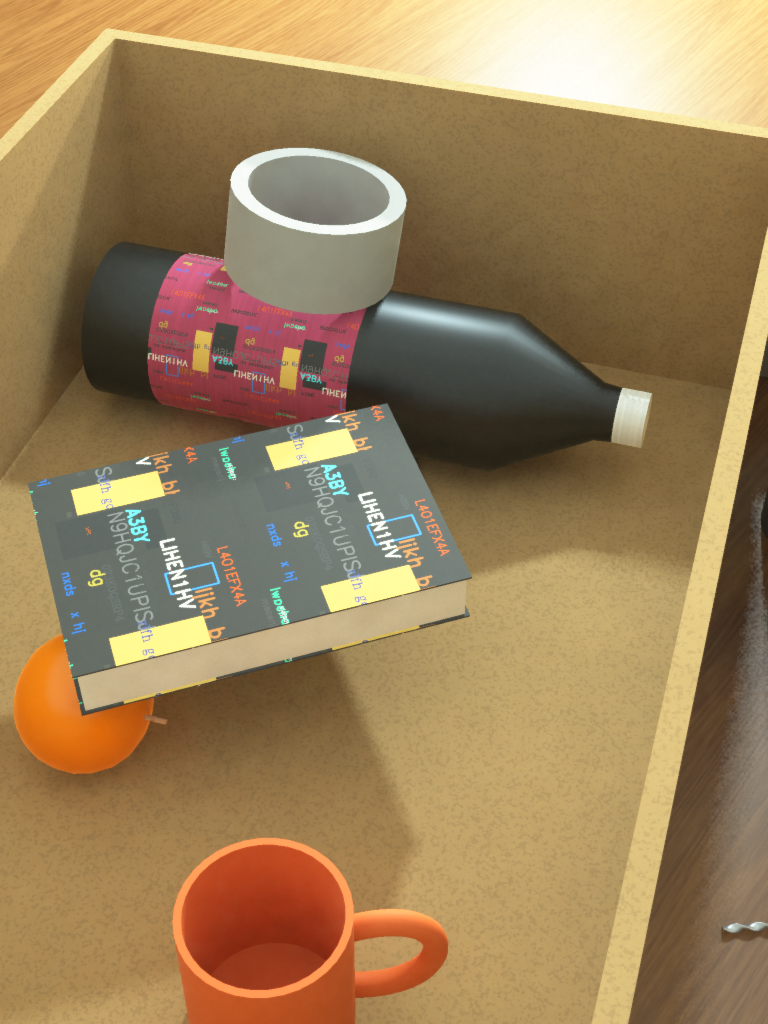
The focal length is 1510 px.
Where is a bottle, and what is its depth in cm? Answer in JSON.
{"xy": [345, 362], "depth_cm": 80.3}
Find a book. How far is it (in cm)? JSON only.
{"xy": [244, 556], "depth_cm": 66.8}
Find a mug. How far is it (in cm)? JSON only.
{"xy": [284, 937], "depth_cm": 62.7}
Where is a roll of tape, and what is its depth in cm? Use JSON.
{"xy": [308, 251], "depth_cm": 77.3}
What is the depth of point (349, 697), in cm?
73.0
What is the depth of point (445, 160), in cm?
85.4
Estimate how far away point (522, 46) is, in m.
1.221
